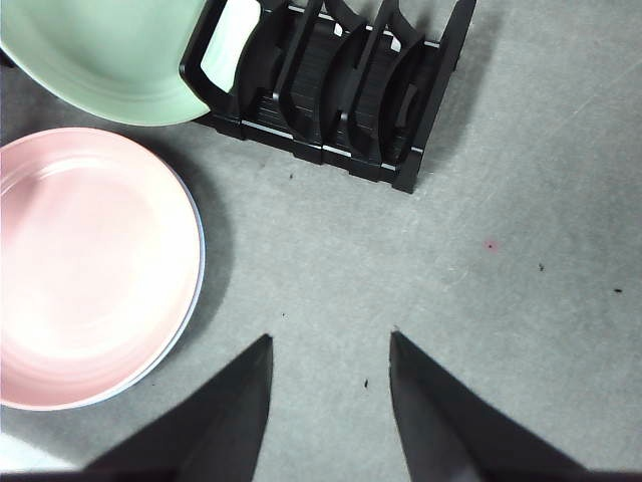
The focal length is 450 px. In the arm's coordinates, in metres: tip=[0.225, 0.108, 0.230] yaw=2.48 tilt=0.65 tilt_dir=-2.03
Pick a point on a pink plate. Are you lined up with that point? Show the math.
Pink plate: at (90, 271)
Going straight down, the gripper lands at: (371, 358)
Gap right in the image: about -0.213 m
Gap up in the image: about 0.061 m
Image right, in the arm's axes = (cos(yaw), sin(yaw)) = (cos(2.48), sin(2.48)) = (-0.789, 0.614)
Image up, in the arm's axes = (-sin(yaw), cos(yaw)) = (-0.614, -0.789)
Move = gap right * image right + gap up * image up = -0.213 * (-0.789, 0.614) + 0.061 * (-0.614, -0.789) = (0.131, -0.179) m
Goal = tip + move = (0.225, 0.108) + (0.131, -0.179) = (0.356, -0.071) m
Distance to move = sqrt(0.131^2 + (-0.179)^2) = 0.222 m
Lined up (within 0.02 m)? 0.222 >= 0.02, so no
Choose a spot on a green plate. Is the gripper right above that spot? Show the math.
Green plate: at (111, 60)
Going straight down, the gripper lands at: (371, 358)
Gap right in the image: about -0.175 m
Gap up in the image: about 0.198 m
Image right, in the arm's axes = (cos(yaw), sin(yaw)) = (cos(2.48), sin(2.48)) = (-0.789, 0.614)
Image up, in the arm's axes = (-sin(yaw), cos(yaw)) = (-0.614, -0.789)
Move = gap right * image right + gap up * image up = -0.175 * (-0.789, 0.614) + 0.198 * (-0.614, -0.789) = (0.017, -0.264) m
Goal = tip + move = (0.225, 0.108) + (0.017, -0.264) = (0.242, -0.156) m
Distance to move = sqrt(0.017^2 + (-0.264)^2) = 0.265 m
Lined up (within 0.02 m)? 0.265 >= 0.02, so no
